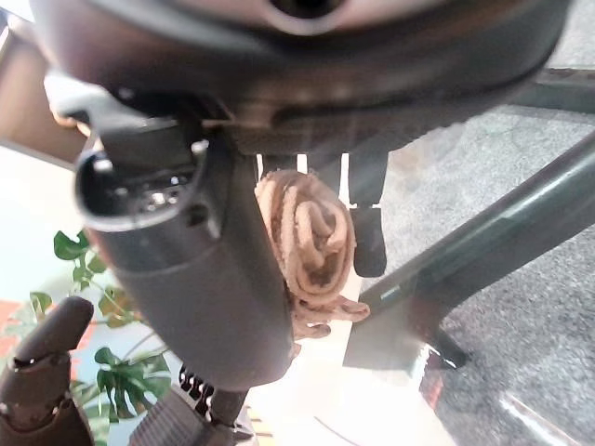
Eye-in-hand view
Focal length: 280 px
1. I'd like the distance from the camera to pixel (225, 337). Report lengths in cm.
Roughly 8.1cm.
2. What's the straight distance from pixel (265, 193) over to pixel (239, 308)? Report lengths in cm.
Around 4.0cm, point to point.
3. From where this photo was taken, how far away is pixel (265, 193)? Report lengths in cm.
I'd say 9.6cm.
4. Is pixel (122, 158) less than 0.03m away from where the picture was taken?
no
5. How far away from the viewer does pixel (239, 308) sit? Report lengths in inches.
3.0in or so.
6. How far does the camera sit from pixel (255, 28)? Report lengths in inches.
Estimated at 1.6in.
